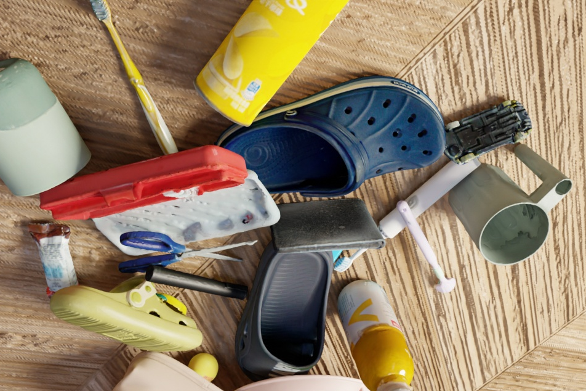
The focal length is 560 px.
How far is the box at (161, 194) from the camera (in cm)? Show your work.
Edges: (54, 218), (255, 173)
Actual size: about 21.2 cm
Size in pixels = sqrt((255 - 54)^2 + (218 - 173)^2) = 206 px
Distance = focal length * actual size / size in pixels = 560 * 21.2 / 206 = 57.6 cm
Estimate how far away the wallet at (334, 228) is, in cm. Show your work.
Edges: (271, 227), (375, 222)
Actual size: about 11.8 cm
Size in pixels = sqrt((375 - 271)^2 + (227 - 222)^2) = 104 px
Distance = focal length * actual size / size in pixels = 560 * 11.8 / 104 = 63.5 cm
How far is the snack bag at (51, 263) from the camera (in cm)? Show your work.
Edges: (30, 223), (51, 296)
Actual size: about 8.6 cm
Size in pixels = sqrt((51 - 30)^2 + (296 - 223)^2) = 76 px
Distance = focal length * actual size / size in pixels = 560 * 8.6 / 76 = 63.4 cm
